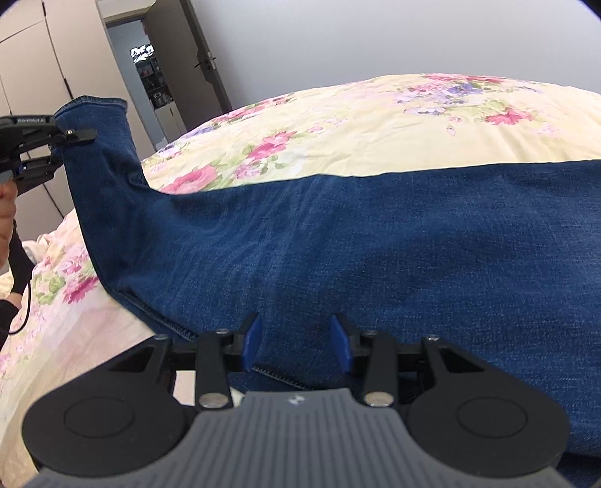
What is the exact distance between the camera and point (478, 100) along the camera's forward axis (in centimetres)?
43.9

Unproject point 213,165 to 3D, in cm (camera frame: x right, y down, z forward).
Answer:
(-16.0, -16.7, 51.0)

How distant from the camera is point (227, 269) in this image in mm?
217

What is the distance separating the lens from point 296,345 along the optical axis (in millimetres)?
142

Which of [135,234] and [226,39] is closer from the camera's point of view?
[135,234]

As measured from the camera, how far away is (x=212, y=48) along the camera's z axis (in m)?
1.973

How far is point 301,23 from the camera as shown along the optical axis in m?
1.554

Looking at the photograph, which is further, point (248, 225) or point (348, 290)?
point (248, 225)

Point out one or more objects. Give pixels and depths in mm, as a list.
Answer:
- door (188, 59): 1906 mm
- floral bedspread (376, 123): 443 mm
- jeans (376, 243): 196 mm

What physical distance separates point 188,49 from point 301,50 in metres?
1.003

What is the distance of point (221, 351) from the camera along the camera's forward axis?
8.2 cm

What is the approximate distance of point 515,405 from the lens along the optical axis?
1.73 inches

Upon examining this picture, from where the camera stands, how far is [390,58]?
1483 millimetres

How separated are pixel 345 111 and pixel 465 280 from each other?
0.525m

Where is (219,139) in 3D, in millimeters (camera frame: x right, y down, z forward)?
(-208, -304, 696)

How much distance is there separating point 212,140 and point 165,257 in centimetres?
54.3

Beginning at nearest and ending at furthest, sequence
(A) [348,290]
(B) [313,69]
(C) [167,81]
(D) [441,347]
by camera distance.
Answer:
(D) [441,347]
(A) [348,290]
(B) [313,69]
(C) [167,81]

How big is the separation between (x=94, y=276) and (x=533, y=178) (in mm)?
550
